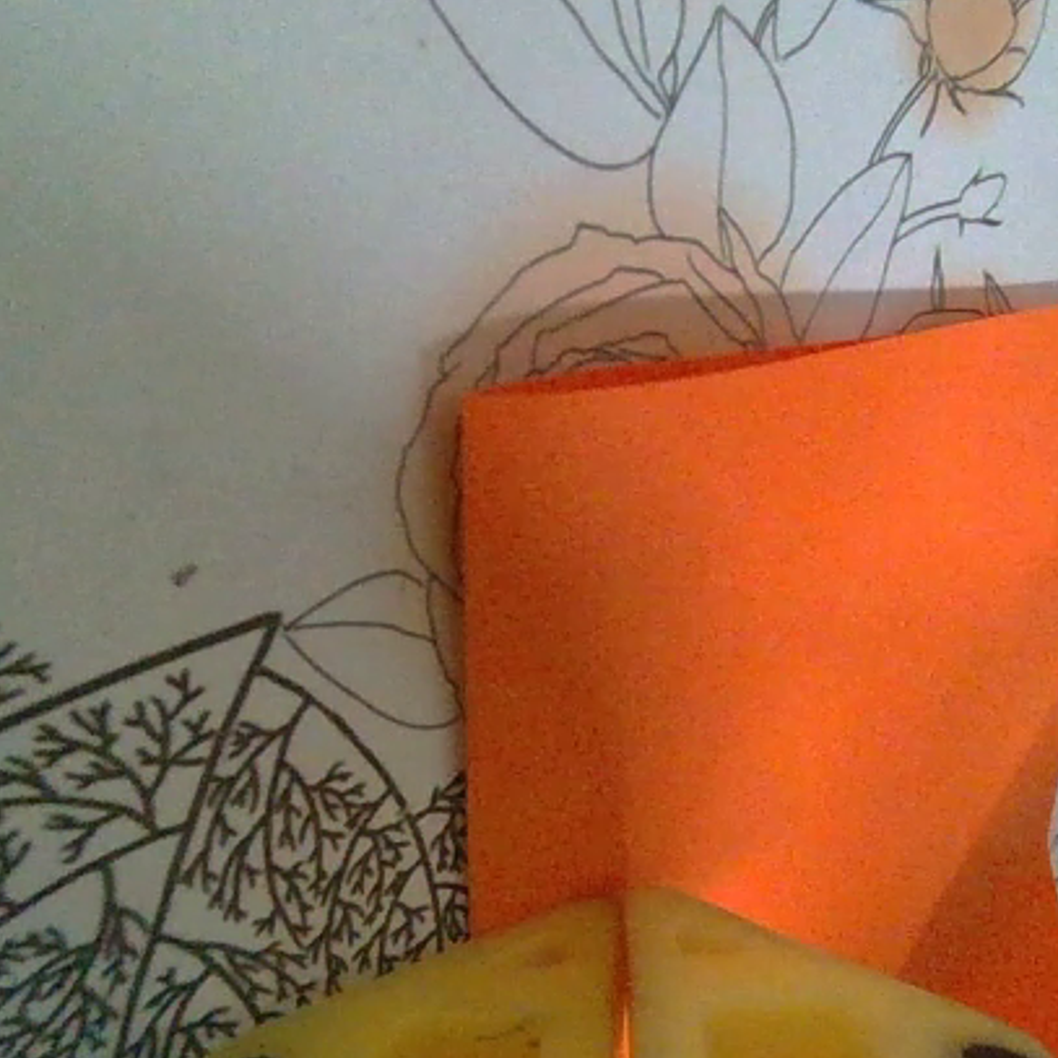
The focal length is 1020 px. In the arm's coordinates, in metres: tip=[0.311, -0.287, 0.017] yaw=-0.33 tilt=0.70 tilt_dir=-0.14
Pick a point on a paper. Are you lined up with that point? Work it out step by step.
Paper: pixel (757, 583)
Spot straight below the gripper: (615, 937)
Offset right in the picture ≈ 0.013 m
Offset up in the picture ≈ 0.032 m
Picture right, in the arm's axes = (cos(yaw), sin(yaw)) = (cos(-0.33), sin(-0.33)) = (0.946, -0.324)
Picture up, in the arm's axes = (-sin(yaw), cos(yaw)) = (0.324, 0.946)
Move = offset right × picture right + offset up × picture up = 0.013 × (0.946, -0.324) + 0.032 × (0.324, 0.946) = (0.023, 0.026) m
New position = tip + move = (0.311, -0.287) + (0.023, 0.026) = (0.334, -0.261) m
Length of the move = √(0.023² + 0.026²) = 0.035 m
Lined up (within 0.02 m)? 0.035 ≥ 0.02, so no
